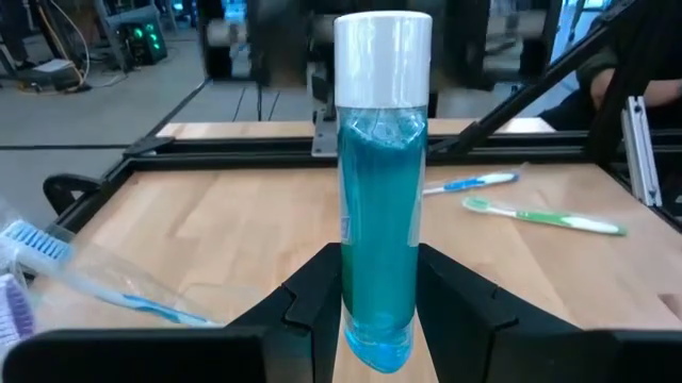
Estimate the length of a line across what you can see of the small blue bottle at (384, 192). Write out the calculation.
True size ≈ 2.0 cm
Edge pixels: (340, 192), (421, 192)
Size in pixels = 421 − 340 = 81 px
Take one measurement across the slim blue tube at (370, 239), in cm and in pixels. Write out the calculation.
True size ≈ 1.9 cm
Edge pixels: (342, 239), (418, 239)
Size in pixels = 418 − 342 = 76 px
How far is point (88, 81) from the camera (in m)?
3.680
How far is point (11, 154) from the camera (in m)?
2.400
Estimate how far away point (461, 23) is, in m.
0.153
